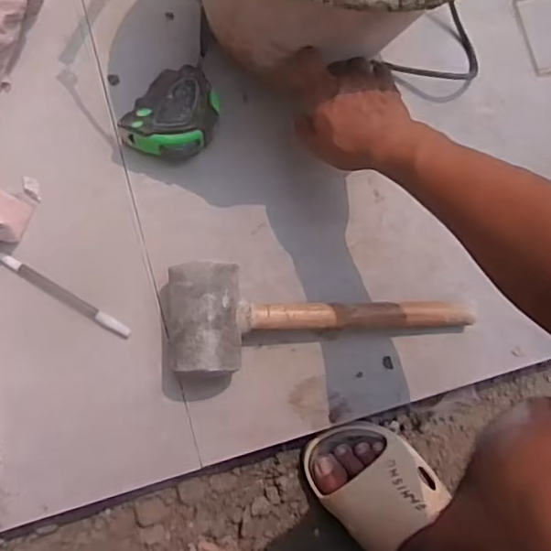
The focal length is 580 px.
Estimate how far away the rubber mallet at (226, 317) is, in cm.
57.3
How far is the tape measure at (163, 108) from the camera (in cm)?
58.7
